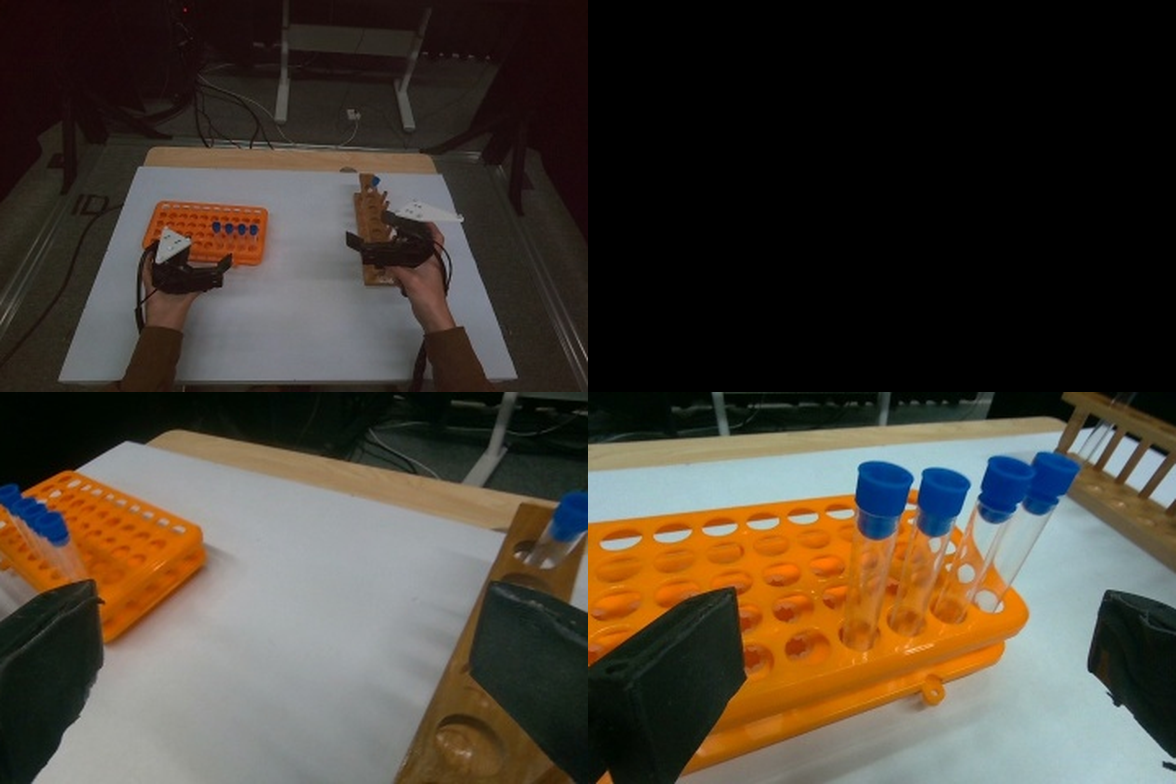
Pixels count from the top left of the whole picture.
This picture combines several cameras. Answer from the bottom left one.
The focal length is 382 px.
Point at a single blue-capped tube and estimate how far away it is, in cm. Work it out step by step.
Location: (562, 536)
Opposite edges: (552, 521), (577, 542)
Size in the image = sqrt((577 - 552)**2 + (542 - 521)**2) = 33 px
Real size ~ 1.5 cm
Distance = focal length * real size / size in the image = 382 * 1.5 / 33 = 17.4 cm
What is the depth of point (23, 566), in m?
0.329
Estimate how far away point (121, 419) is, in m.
1.297
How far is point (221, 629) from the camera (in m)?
0.306
